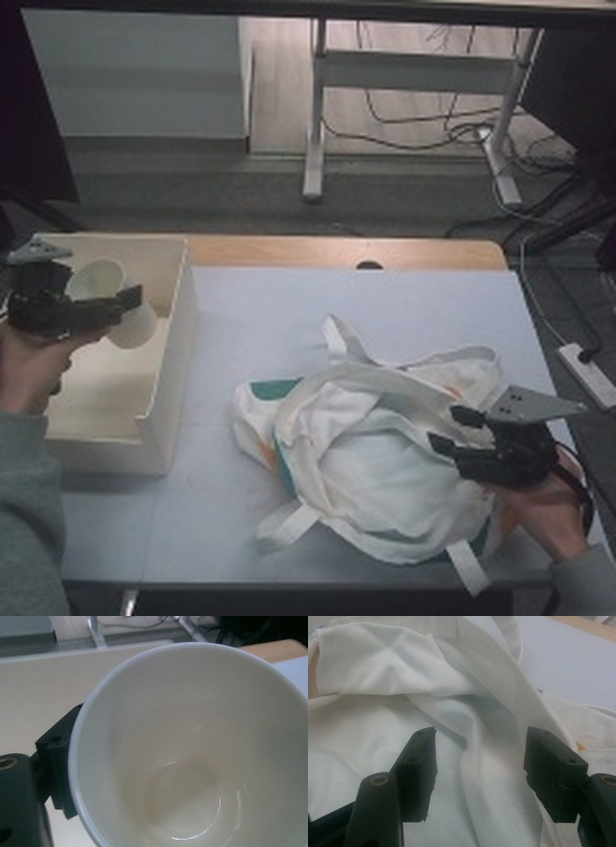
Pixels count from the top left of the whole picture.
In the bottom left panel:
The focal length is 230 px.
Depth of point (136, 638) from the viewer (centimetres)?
Its depth is about 168.9 cm.

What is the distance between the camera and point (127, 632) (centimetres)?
It's about 172.2 cm away.

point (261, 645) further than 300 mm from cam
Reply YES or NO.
YES

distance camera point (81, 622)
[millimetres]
1728 mm from the camera.

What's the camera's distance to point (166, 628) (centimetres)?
Roughly 182.9 cm.

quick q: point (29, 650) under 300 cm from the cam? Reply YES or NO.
YES

